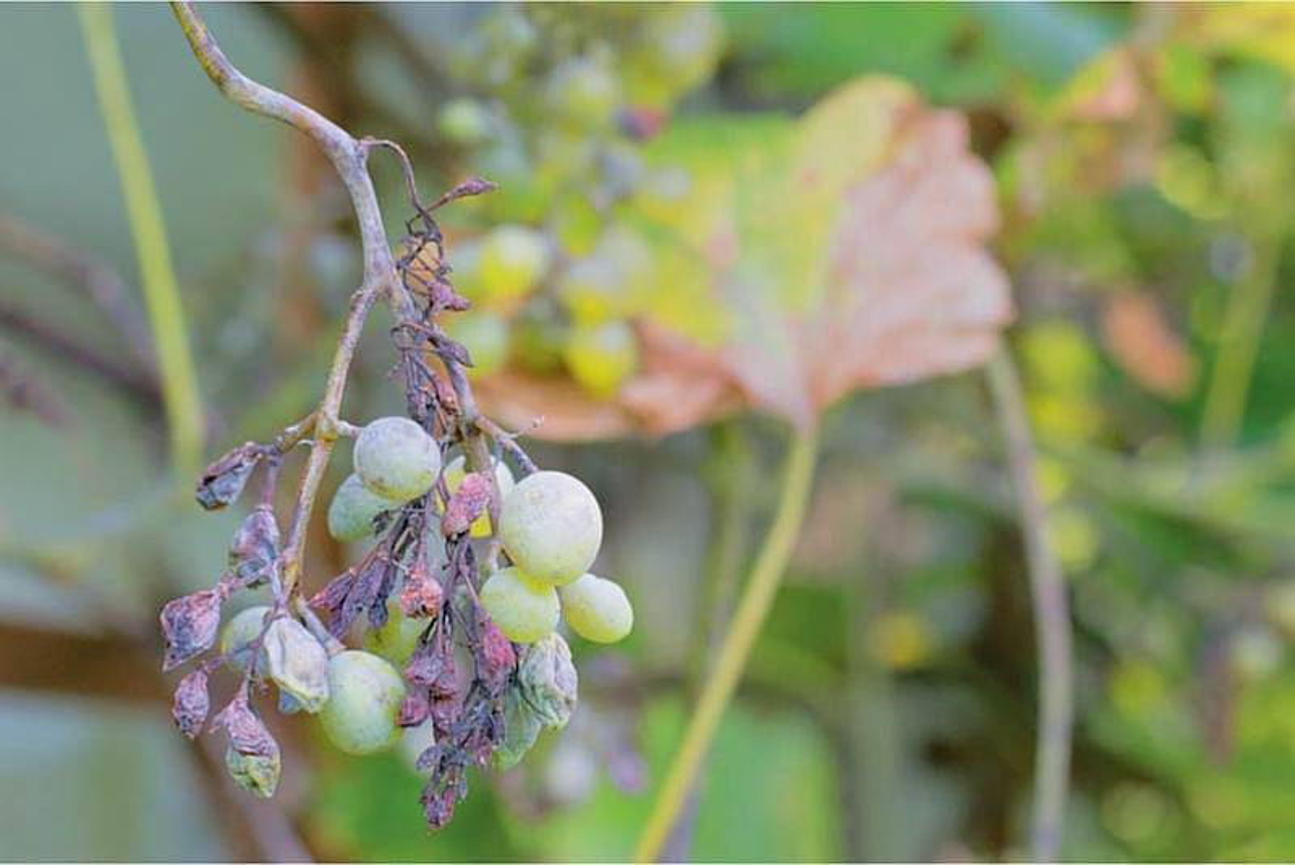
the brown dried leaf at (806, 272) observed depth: 495 mm
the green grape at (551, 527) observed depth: 270 mm
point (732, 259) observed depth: 498 mm
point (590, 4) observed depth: 450 mm
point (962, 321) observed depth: 488 mm
